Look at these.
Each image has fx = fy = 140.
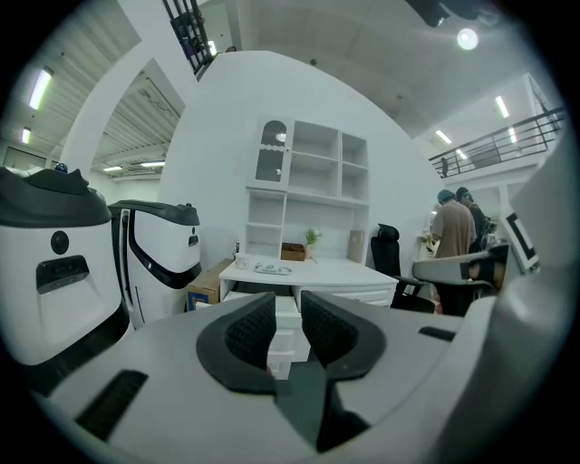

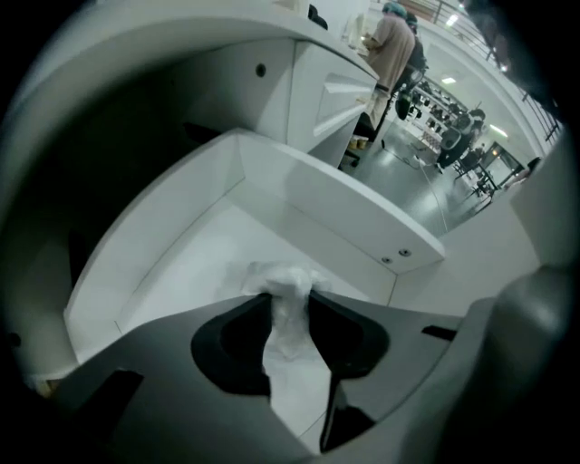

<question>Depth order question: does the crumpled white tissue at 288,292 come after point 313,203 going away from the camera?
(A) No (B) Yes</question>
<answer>(A) No</answer>
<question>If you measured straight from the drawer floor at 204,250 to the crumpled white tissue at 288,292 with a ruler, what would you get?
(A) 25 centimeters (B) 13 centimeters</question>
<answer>(B) 13 centimeters</answer>
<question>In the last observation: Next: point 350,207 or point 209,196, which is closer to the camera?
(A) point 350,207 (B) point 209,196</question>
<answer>(A) point 350,207</answer>
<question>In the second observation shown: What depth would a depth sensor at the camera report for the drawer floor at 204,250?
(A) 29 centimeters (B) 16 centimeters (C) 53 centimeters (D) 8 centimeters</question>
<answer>(B) 16 centimeters</answer>
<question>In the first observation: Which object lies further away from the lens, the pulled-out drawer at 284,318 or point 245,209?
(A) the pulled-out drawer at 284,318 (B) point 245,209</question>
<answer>(B) point 245,209</answer>
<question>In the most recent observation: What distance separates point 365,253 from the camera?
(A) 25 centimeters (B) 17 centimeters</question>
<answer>(B) 17 centimeters</answer>
